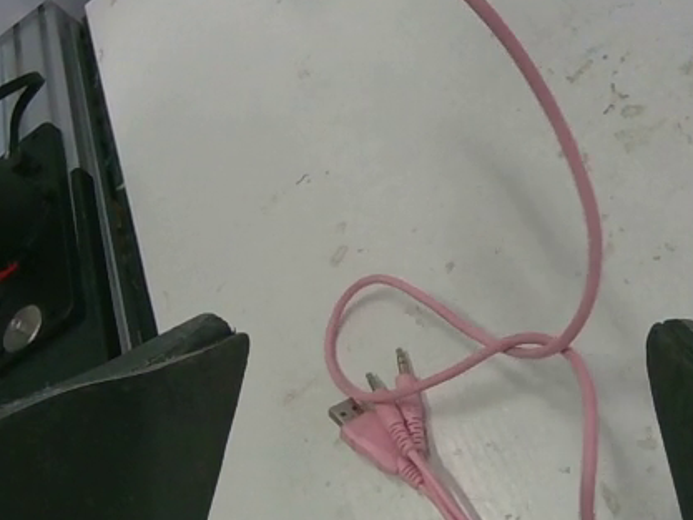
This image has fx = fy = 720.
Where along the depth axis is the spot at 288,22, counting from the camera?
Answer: 48.3 centimeters
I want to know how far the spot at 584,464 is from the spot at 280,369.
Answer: 15.1 centimeters
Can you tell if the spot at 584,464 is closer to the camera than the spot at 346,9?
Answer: yes
